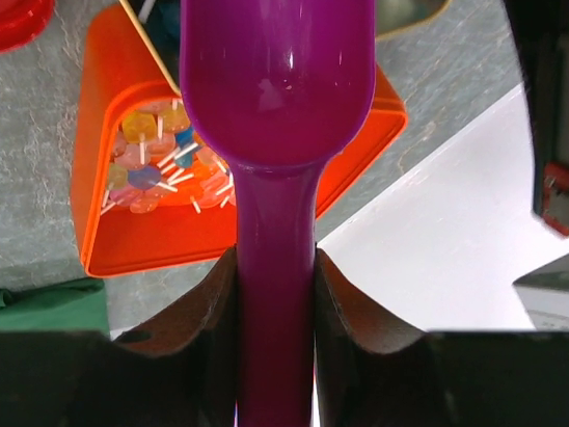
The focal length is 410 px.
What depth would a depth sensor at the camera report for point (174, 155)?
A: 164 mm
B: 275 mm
B

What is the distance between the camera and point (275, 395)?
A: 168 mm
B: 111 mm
B

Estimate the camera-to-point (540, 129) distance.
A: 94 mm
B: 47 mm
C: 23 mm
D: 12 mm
A

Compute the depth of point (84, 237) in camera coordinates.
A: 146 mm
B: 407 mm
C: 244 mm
C

